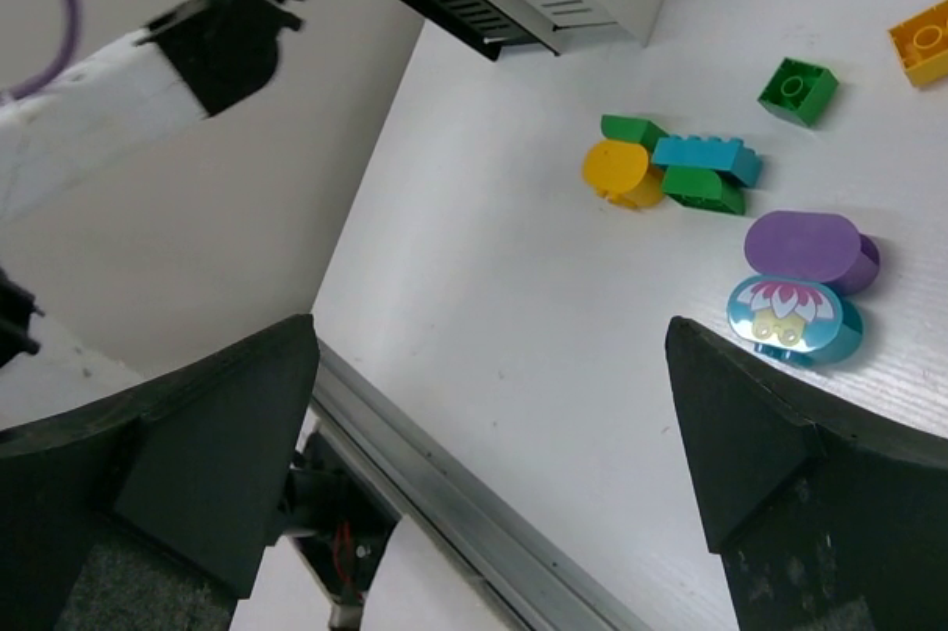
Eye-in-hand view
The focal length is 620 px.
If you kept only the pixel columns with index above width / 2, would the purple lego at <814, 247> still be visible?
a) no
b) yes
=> b)
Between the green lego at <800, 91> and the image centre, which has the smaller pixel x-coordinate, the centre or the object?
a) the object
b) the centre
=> b)
